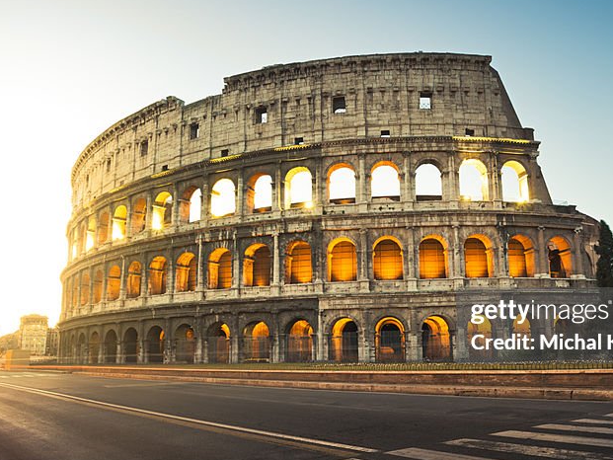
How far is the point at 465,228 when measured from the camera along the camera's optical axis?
30.6m

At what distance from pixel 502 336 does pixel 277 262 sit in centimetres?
1370

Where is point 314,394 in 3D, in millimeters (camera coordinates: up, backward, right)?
(-4760, -15880, 261)

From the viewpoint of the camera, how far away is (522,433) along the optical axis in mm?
7317

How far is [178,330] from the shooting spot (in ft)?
120

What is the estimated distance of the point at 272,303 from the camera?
106 ft

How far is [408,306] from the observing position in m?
30.0

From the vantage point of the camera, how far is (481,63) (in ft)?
110

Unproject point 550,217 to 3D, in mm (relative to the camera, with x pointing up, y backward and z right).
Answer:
(737, -30711, 14414)

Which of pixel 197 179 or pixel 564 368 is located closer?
pixel 564 368

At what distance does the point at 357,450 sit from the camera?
260 inches

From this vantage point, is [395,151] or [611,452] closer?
[611,452]

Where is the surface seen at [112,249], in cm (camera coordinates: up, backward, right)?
(-138, -4184, -1435)

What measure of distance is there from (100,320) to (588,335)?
109 ft

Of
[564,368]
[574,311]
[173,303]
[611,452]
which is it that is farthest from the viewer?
[173,303]

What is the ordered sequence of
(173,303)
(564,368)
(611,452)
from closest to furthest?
(611,452) < (564,368) < (173,303)

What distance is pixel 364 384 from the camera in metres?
17.8

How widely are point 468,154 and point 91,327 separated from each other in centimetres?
3087

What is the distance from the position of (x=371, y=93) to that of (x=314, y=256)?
1097 centimetres

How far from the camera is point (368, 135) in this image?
33031 mm

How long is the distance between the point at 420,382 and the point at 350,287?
14530mm

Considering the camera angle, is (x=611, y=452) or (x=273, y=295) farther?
(x=273, y=295)

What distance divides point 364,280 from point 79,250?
28.9 metres
